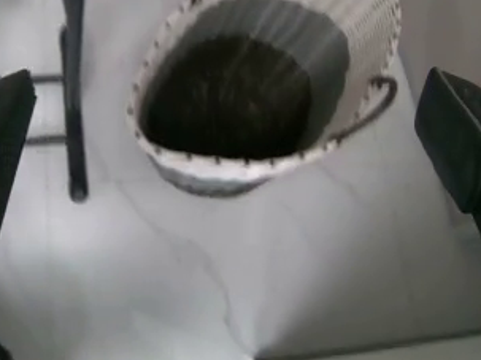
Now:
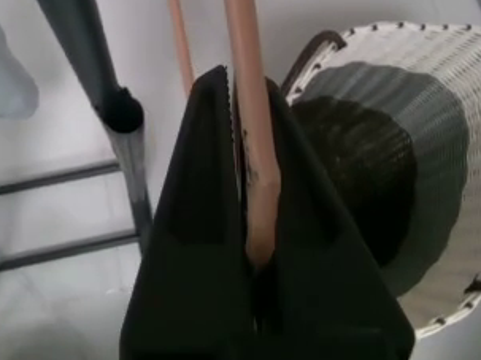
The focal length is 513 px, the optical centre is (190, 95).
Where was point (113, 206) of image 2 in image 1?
[47, 113]
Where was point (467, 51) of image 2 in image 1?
out of view
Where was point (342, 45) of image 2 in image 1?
out of view
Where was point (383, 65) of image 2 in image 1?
[288, 0]
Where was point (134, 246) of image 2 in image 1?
[63, 150]
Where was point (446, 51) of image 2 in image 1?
out of view
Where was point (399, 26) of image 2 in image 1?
out of view
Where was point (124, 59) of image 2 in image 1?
out of view
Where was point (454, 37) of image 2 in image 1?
out of view
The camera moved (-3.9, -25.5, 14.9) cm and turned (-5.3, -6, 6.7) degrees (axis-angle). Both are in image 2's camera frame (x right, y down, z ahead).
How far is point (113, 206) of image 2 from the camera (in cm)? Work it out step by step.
Same point in image 1: (47, 113)
Lens distortion: small
Without the rotation = (47, 113) rotated by (5.3, 6, -6.7) degrees = (104, 79)
Parallax in y = 79 - 206 = -127 px
Pixels from centre = 79 - 95 = -16 px
Depth = (focal length * move down - pixels from centre * move ahead) / parallax = (513 * (-25.5) - (-16) * 14.9) / (-127) = (-13081.5 - (-238.4)) / (-127) = -12843.1 / (-127) = 101.1 cm
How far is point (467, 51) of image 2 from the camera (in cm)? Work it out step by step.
Same point in image 1: out of view, so can't triangulate
Depth ~ 73.1 cm
